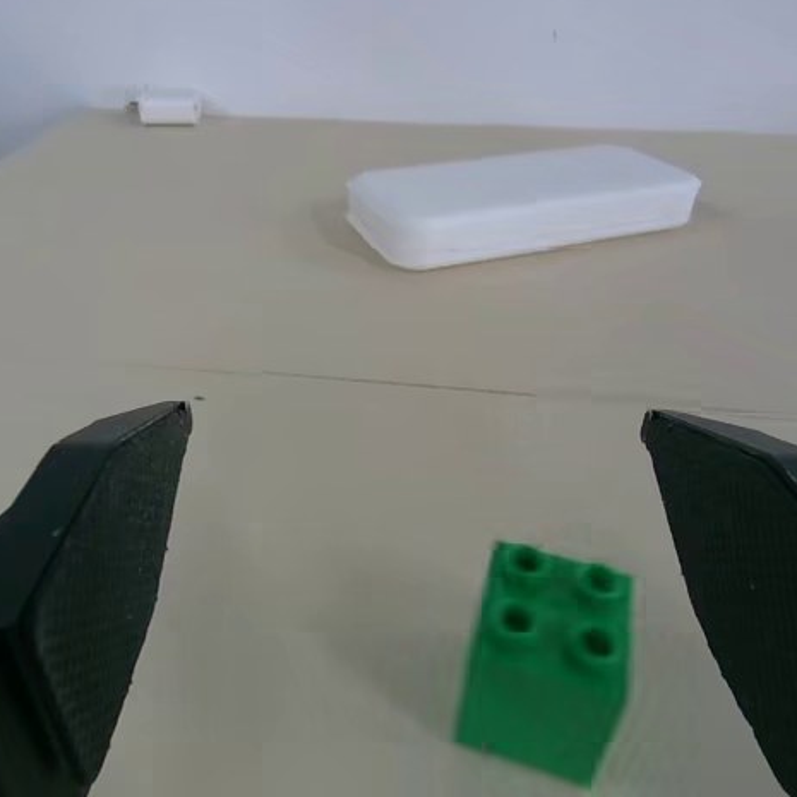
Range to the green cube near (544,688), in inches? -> Roughly 5.5 in.
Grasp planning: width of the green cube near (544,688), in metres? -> Looks like 0.032 m.
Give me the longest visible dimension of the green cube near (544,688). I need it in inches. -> Roughly 1.9 in at its longest.
